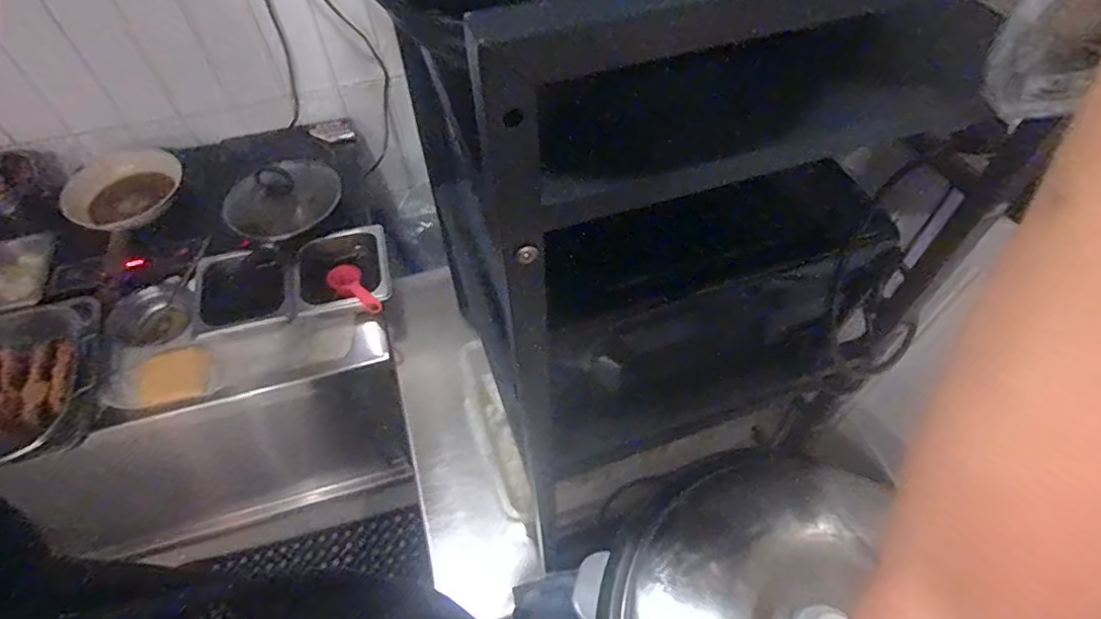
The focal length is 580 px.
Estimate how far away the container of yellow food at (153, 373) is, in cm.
98.0
